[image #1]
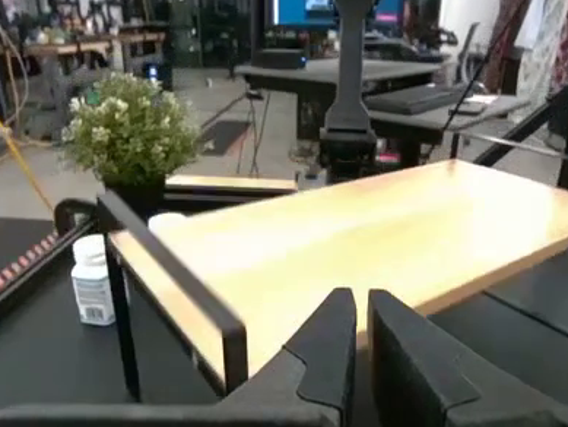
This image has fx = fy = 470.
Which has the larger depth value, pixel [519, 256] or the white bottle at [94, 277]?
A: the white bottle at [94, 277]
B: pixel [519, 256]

A: the white bottle at [94, 277]

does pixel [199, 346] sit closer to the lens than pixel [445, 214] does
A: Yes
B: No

A: Yes

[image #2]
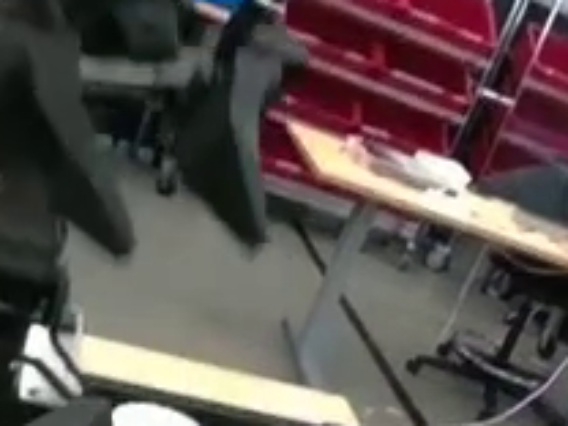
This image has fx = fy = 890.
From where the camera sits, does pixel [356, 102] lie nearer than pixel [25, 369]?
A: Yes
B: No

B: No

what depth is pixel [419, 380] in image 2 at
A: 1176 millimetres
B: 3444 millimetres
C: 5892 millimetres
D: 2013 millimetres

B: 3444 millimetres

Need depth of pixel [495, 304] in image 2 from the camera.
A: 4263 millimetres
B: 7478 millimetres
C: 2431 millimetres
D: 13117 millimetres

A: 4263 millimetres

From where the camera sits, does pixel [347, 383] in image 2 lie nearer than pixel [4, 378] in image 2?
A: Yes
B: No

B: No

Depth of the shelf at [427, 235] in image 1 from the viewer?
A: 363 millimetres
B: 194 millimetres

A: 363 millimetres

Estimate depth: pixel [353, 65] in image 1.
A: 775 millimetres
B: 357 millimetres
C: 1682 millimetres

A: 775 millimetres

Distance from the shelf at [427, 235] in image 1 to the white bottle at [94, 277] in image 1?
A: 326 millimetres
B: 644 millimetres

A: 326 millimetres

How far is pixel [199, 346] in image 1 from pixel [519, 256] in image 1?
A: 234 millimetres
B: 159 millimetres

A: 234 millimetres

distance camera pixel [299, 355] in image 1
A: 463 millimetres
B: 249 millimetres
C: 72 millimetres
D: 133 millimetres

C: 72 millimetres

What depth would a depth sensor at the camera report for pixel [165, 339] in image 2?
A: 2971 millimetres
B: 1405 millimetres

A: 2971 millimetres

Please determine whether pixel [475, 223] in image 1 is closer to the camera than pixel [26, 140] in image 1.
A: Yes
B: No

A: Yes

